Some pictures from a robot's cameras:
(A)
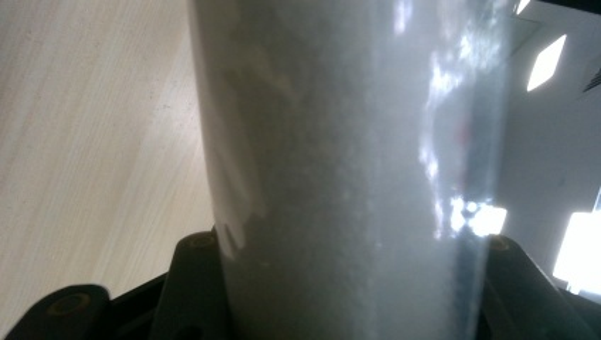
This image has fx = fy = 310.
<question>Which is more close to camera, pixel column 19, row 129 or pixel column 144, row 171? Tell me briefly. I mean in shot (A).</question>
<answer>Looks like pixel column 19, row 129.</answer>
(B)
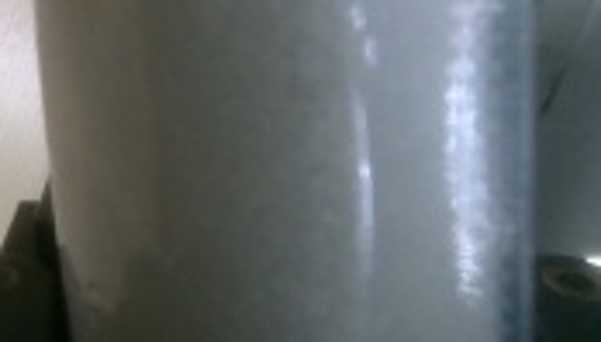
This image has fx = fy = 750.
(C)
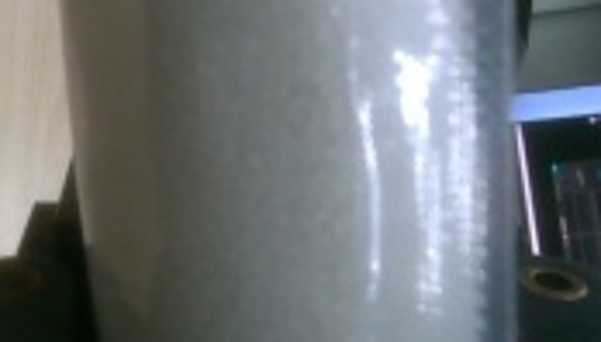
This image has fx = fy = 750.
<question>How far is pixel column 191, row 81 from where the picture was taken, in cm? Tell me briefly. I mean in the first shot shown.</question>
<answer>About 25.4 cm from the camera.</answer>
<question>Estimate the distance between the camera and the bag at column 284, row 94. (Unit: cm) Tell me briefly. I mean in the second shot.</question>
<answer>Depth: 5.8 cm.</answer>
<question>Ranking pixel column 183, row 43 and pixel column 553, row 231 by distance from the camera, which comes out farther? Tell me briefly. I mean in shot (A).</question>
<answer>Pixel column 553, row 231, I'd say.</answer>
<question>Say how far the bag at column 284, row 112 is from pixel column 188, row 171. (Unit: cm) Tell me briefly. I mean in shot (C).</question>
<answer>About 0.9 cm.</answer>
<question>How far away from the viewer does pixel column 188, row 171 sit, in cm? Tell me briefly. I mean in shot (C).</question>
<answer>Depth: 5.9 cm.</answer>
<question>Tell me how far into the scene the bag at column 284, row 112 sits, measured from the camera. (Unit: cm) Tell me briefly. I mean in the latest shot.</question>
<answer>5.8 cm, roughly.</answer>
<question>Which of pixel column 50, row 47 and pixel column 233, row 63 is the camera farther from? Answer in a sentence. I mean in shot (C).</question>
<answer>That's pixel column 50, row 47.</answer>
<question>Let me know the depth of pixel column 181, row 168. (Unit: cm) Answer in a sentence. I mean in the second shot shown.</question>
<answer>That's 5.9 cm.</answer>
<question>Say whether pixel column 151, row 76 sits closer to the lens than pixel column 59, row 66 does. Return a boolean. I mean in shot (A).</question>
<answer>False</answer>
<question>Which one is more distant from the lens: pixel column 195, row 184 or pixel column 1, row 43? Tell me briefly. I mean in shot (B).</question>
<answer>pixel column 1, row 43</answer>
